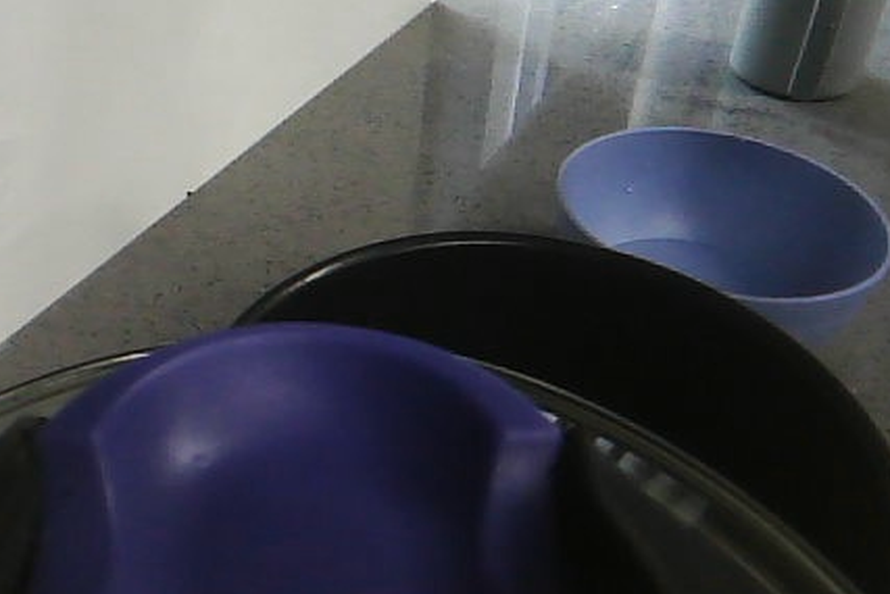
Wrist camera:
the dark open pot at <615, 351> horizontal offset from tool tip	0.105 m right
gripper advance to level with the dark open pot at <615, 351>	0.196 m
camera range to the blue lid knob at <290, 549>	0.098 m
